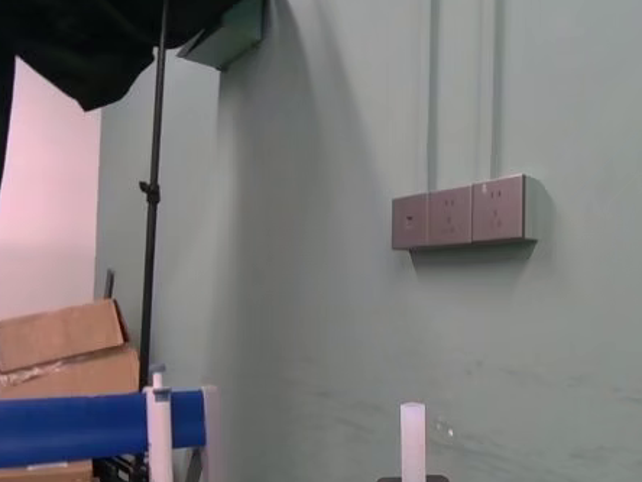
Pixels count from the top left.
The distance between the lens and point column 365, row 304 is 41.4 in.
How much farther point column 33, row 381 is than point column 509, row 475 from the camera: 36.1 in.
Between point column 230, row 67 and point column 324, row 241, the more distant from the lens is point column 230, row 67.
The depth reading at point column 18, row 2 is 46.0 in.
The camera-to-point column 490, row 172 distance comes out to 32.8 in.
